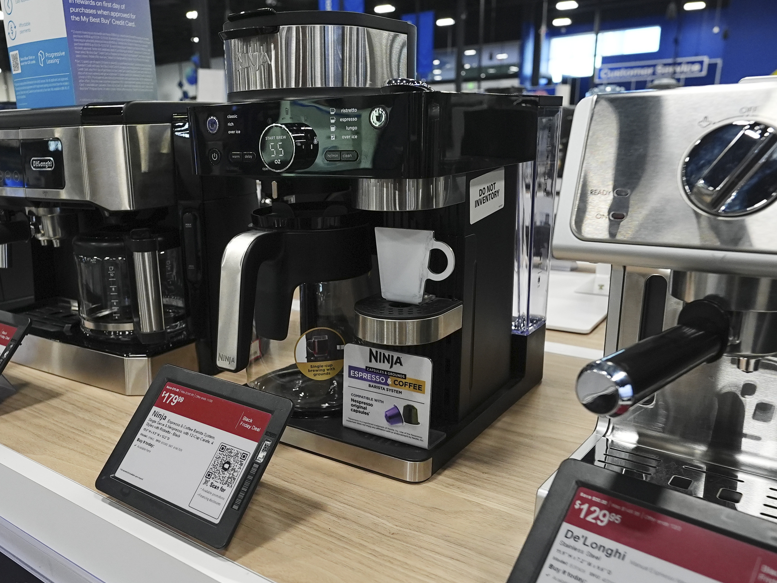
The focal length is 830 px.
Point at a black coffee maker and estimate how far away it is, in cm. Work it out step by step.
Location: (336, 216)
Endpoints: (316, 14), (438, 466)
Size in pixels = √((438 − 316)² + (466 − 14)²) = 468 px
Actual size ≈ 38.1 cm
Depth = focal length × actual size ÷ size in pixels = 830 × 38.1 ÷ 468 = 67.6 cm
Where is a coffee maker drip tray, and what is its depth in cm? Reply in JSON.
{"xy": [735, 488], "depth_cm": 53.9}
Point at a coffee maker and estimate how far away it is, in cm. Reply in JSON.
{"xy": [768, 280], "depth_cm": 45.7}
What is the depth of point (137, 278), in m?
0.865
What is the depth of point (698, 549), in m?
0.421
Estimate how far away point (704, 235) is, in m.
0.447
